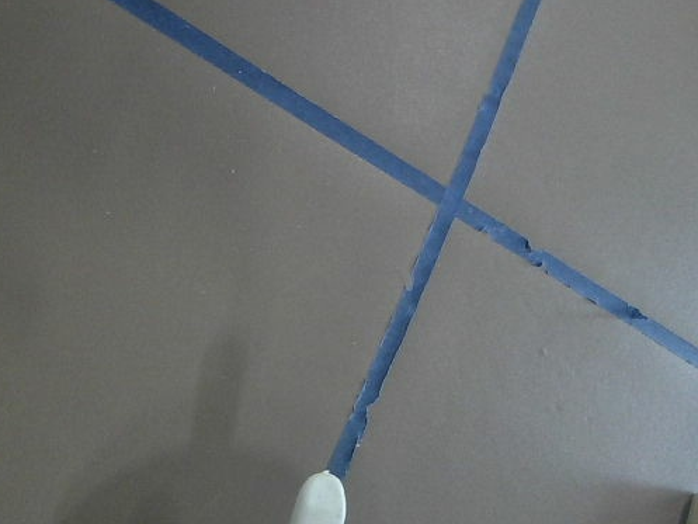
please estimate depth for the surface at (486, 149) Maybe 0.324m.
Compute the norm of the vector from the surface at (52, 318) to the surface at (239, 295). Looks like 0.072m.
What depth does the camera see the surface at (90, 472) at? Approximately 0.243m.
